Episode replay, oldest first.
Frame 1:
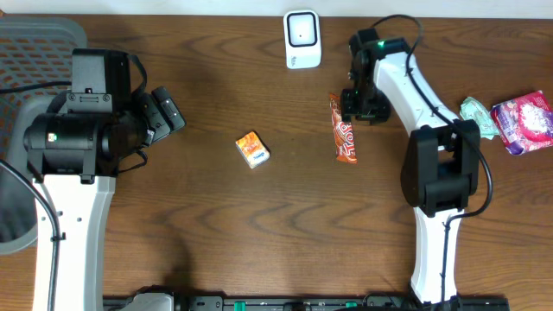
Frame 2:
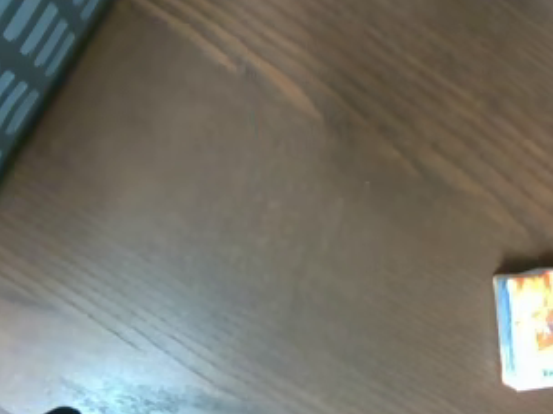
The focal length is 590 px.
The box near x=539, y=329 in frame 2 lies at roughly 35.3 cm from the camera.
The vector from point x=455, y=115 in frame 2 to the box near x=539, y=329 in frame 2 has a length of 15.3 cm.
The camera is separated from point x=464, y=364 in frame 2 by 37.9 cm.
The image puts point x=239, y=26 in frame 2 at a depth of 39.1 cm.
